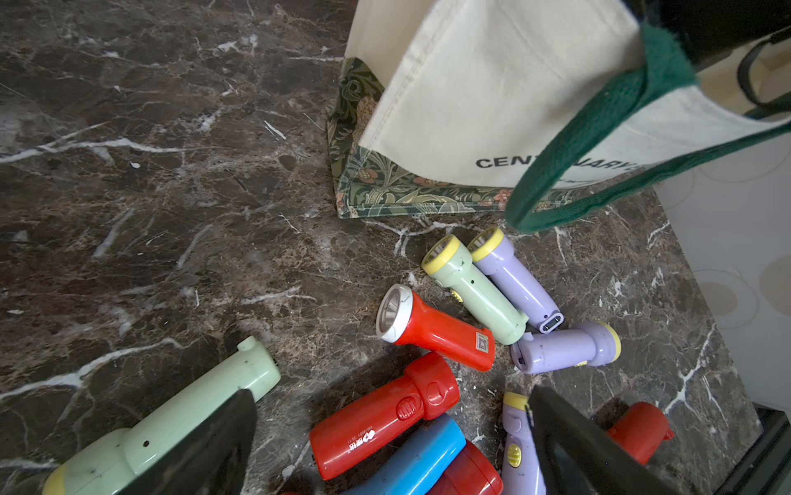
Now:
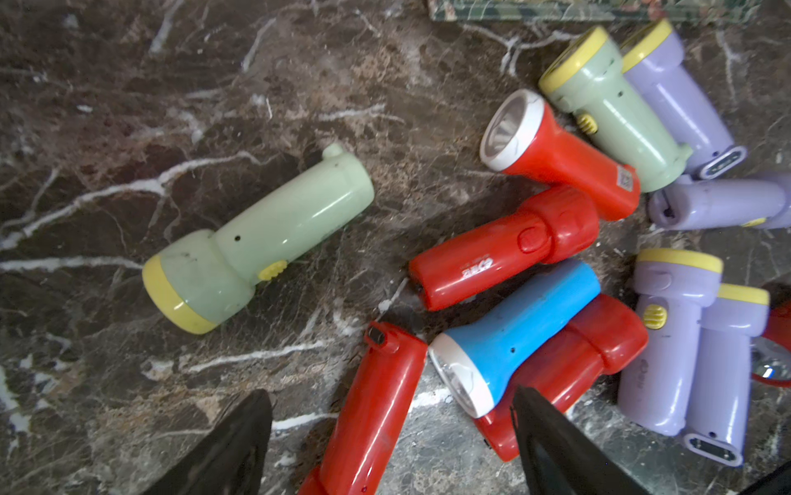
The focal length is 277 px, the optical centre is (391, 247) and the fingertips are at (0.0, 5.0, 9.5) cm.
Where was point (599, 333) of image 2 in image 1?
[465, 484]
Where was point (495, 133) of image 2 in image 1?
[385, 311]
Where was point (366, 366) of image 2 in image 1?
out of view
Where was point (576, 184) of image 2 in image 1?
[445, 351]
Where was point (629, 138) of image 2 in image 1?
[485, 308]
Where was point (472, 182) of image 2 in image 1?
[371, 345]
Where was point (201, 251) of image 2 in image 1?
[107, 465]
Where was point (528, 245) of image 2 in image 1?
[404, 413]
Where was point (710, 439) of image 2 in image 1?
out of view
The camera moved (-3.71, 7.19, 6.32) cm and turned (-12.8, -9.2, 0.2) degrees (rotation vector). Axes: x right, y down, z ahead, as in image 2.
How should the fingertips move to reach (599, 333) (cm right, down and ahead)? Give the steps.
In image 1: (465, 484)
Lens distortion: small
With the camera's turn undone = (465, 484) rotated by (12.8, 9.2, -0.2) degrees = (501, 401)
Shift in x = 501 - 599 = -98 px
Pixels from centre = 501 - 391 = 110 px
Depth = (focal length × move right - pixels from centre × move ahead) / shift = (277 × (-3.71) - 110 × 6.32) / (-98) = (-1027.67 - 695.2) / (-98) = -1722.87 / (-98) = 17.6 cm
Right of the camera ≈ 13.3 cm
Down from the camera ≈ 5.1 cm
Offset = (right, down, depth) - fingertips = (13.3, 5.1, 17.6) - (0.0, 5.0, 9.5) = (13.3, 0.1, 8.1) cm
Is that point where the fingertips would close? no
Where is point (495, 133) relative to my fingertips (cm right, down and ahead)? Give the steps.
In image 1: (385, 311)
Lens distortion: small, but non-square pixels can throw off triangulation
Depth by eye ≈ 19.6 cm
Right of the camera ≈ 7.4 cm
Down from the camera ≈ -7.6 cm
Offset = (right, down, depth) - fingertips = (7.4, -7.6, 19.6) - (0.0, 5.0, 9.5) = (7.4, -12.6, 10.1) cm
Is that point where the fingertips would close? no
